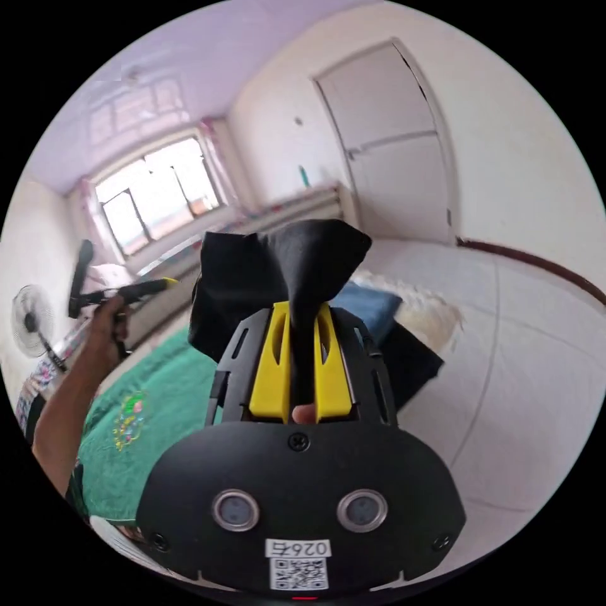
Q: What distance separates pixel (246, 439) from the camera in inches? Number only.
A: 1.7
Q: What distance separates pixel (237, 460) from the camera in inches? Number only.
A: 1.5
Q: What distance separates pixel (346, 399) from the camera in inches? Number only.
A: 2.4
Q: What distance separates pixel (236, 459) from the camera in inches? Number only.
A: 1.5
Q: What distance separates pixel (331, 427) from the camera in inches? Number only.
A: 1.9
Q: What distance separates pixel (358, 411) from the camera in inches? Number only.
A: 2.3
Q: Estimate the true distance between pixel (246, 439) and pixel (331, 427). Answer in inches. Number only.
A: 1.1
